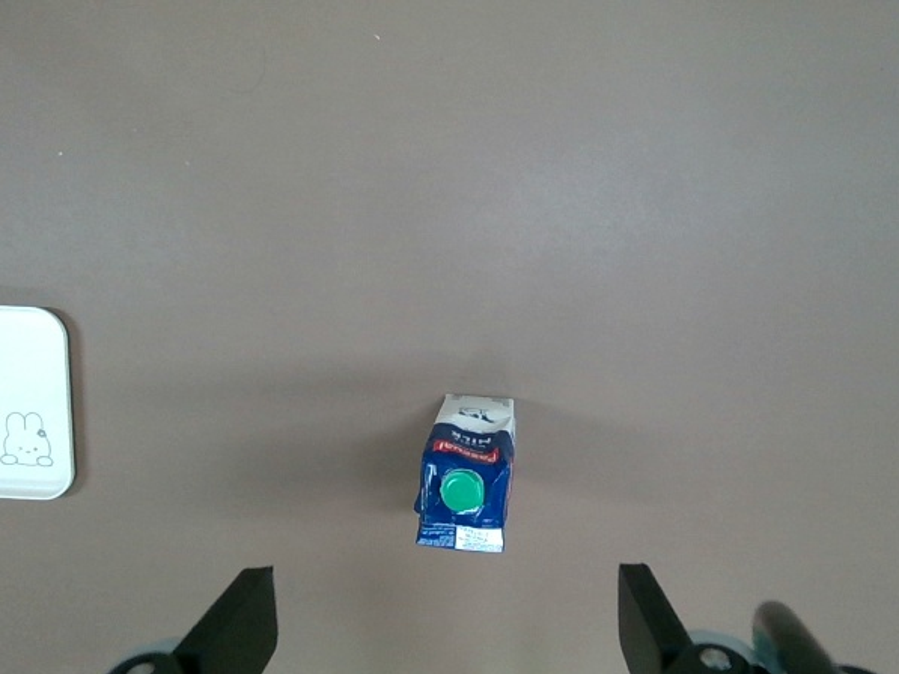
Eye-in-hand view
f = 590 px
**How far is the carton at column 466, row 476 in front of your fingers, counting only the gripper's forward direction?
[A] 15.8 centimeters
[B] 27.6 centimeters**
B

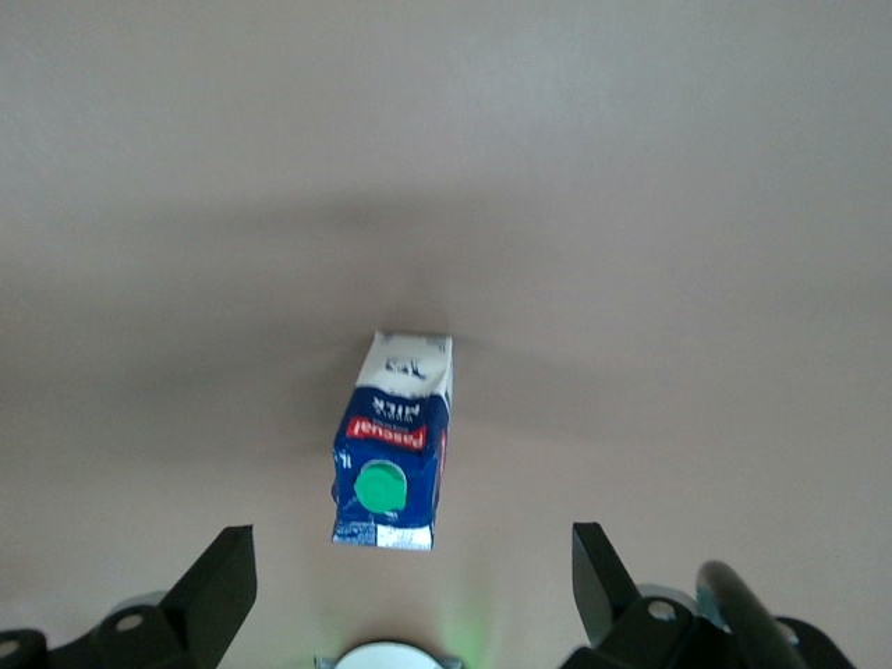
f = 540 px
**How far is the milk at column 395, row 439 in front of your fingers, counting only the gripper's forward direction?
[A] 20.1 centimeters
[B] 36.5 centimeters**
A

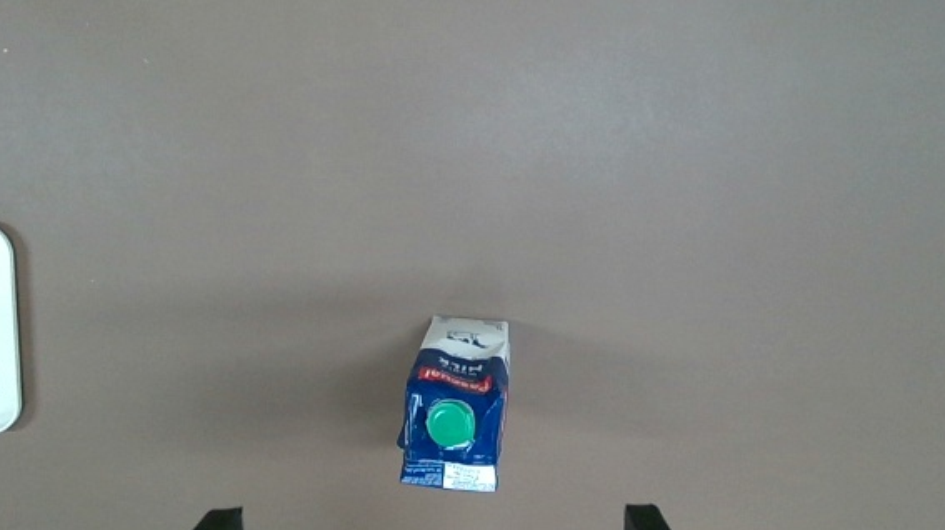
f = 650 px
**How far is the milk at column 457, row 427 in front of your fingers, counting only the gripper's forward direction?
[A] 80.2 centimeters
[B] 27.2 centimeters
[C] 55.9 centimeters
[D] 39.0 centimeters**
B

